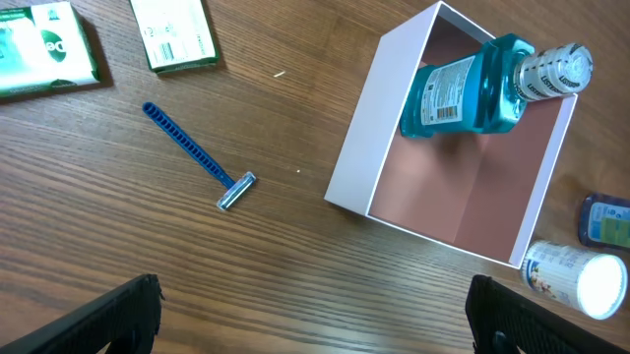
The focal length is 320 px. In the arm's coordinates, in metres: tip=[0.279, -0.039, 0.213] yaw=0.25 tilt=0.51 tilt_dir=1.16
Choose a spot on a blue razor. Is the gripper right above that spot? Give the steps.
Blue razor: at (197, 157)
Spot straight below the gripper: (238, 198)
Offset right in the image ≈ -0.037 m
Offset up in the image ≈ 0.039 m
Image right, in the arm's axes = (cos(yaw), sin(yaw)) = (cos(0.25), sin(0.25)) = (0.969, 0.247)
Image up, in the arm's axes = (-sin(yaw), cos(yaw)) = (-0.247, 0.969)
Move = offset right × image right + offset up × image up = -0.037 × (0.969, 0.247) + 0.039 × (-0.247, 0.969) = (-0.045, 0.029) m
Target = tip + move = (0.279, -0.039) + (-0.045, 0.029) = (0.234, -0.010) m
Distance to move = √((-0.045)² + 0.029²) = 0.054 m
Lined up (within 0.02 m)? 0.054 ≥ 0.02, so no
